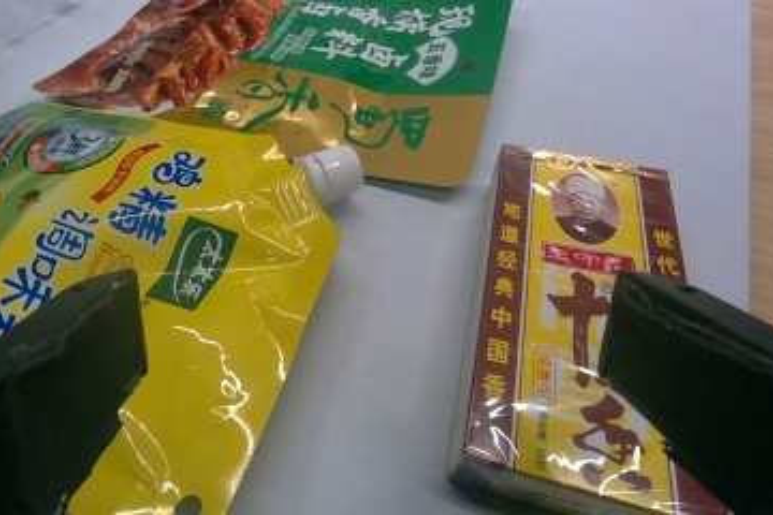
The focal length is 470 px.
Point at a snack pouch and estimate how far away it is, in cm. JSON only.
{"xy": [325, 74], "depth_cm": 24.0}
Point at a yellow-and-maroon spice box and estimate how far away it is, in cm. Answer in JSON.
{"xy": [557, 447], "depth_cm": 11.3}
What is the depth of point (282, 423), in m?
0.144
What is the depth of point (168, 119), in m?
0.229
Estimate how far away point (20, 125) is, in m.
0.206
